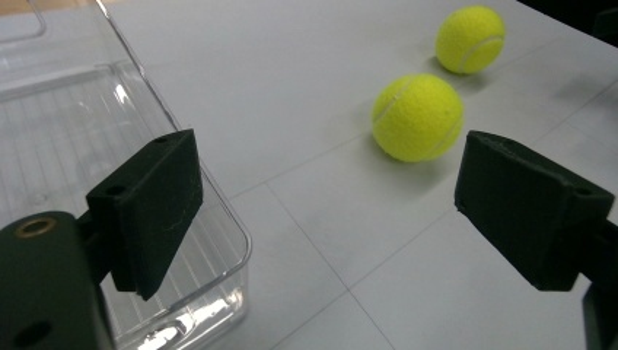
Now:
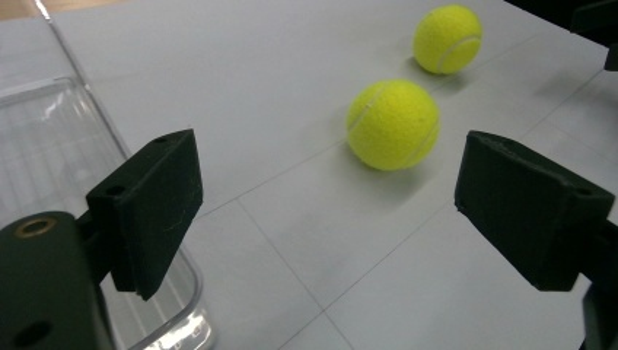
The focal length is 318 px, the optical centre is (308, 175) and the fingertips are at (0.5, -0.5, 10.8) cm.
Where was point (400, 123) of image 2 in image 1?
[425, 114]
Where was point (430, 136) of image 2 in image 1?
[454, 129]
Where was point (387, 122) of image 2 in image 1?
[414, 113]
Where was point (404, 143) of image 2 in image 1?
[429, 134]
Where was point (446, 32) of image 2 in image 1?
[470, 32]
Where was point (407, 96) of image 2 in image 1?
[433, 90]
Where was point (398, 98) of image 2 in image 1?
[425, 91]
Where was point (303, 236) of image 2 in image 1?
[329, 220]
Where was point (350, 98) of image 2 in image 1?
[374, 93]
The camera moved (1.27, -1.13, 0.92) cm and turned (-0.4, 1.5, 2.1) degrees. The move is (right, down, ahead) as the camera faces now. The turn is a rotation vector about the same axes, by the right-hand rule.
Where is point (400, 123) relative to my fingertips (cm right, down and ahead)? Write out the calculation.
Match in image 1: (425, 114)
Lens distortion: small
With the camera's turn undone = (425, 114) rotated by (0.4, -1.5, -2.1) degrees = (413, 108)
Parallax in y = 108 - 123 = -15 px
Pixels from centre = 108 - 175 = -67 px
Depth = (focal length * move down - pixels from centre * move ahead) / parallax = (318 * (-1.13) - (-67) * 0.92) / (-15) = (-359.34 - (-61.64)) / (-15) = -297.7 / (-15) = 19.8 cm
Right of the camera = (x - centre x) * depth / focal length = (400 - 308) * 19.8 / 318 = 5.7 cm
Down from the camera = (y - centre y) * depth / focal length = (123 - 175) * 19.8 / 318 = -3.2 cm
From the fingertips = (right, down, depth) - fingertips = (5.7, -3.2, 19.8) - (0.5, -0.5, 10.8) = (5.2, -2.7, 9.0) cm
If I closed now, would that point be between the fingertips? no
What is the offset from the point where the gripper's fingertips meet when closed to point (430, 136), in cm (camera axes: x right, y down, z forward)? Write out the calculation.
Match in image 1: (454, 129)
Lens distortion: small
With the camera's turn undone = (454, 129) rotated by (0.4, -1.5, -2.1) degrees = (442, 122)
Parallax in y = 122 - 136 = -14 px
Pixels from centre = 122 - 175 = -53 px
Depth = (focal length * move down - pixels from centre * move ahead) / parallax = (318 * (-1.13) - (-53) * 0.92) / (-14) = (-359.34 - (-48.76)) / (-14) = -310.58 / (-14) = 22.2 cm
Right of the camera = (x - centre x) * depth / focal length = (430 - 308) * 22.2 / 318 = 8.5 cm
Down from the camera = (y - centre y) * depth / focal length = (136 - 175) * 22.2 / 318 = -2.7 cm
From the fingertips = (right, down, depth) - fingertips = (8.5, -2.7, 22.2) - (0.5, -0.5, 10.8) = (8.0, -2.2, 11.4) cm
If I closed now, would that point be between the fingertips? no
